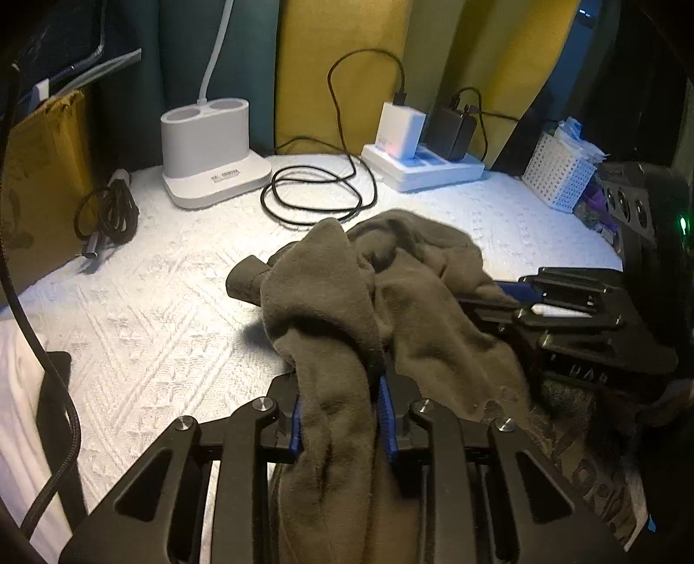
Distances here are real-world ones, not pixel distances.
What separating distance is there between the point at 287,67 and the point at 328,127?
91 mm

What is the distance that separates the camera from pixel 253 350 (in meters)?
0.13

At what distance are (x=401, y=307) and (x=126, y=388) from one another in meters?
0.15

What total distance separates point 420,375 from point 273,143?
0.946 feet

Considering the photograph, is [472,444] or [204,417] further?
[204,417]

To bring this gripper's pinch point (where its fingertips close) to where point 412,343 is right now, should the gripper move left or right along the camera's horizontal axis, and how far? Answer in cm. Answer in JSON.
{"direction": "right", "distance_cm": 3.3}

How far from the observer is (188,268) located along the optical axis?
6.10 inches

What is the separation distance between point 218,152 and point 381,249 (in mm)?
186

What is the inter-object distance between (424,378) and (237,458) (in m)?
0.09

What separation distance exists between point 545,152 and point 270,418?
52.3cm

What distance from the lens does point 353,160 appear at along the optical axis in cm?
29.2

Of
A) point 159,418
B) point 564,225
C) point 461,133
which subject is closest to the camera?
point 159,418

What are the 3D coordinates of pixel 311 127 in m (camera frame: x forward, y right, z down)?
(0.267, -0.038, -0.185)

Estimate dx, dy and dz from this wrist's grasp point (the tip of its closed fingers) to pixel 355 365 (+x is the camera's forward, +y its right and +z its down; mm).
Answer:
(-35, 4, -6)

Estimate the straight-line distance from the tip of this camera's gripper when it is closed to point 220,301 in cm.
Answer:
7.8

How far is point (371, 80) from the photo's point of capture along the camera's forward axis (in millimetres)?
215

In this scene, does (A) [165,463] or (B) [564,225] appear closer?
(A) [165,463]

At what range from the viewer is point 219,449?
0.06 meters

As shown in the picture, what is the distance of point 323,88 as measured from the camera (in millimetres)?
222

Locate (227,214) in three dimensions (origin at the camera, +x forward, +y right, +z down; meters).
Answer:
(0.195, -0.095, -0.059)

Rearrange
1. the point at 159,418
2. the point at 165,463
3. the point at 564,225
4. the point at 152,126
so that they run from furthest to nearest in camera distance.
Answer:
the point at 564,225 > the point at 152,126 > the point at 159,418 > the point at 165,463

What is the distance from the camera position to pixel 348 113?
0.835ft

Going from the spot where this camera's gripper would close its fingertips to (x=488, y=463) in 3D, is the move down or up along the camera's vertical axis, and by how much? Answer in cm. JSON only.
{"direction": "down", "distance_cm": 1.8}

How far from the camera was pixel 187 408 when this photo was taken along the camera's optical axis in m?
0.10

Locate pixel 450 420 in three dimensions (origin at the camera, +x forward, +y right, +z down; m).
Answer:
(0.069, 0.032, 0.040)

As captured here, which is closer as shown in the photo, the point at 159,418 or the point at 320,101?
the point at 159,418

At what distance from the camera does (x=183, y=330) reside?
0.13m
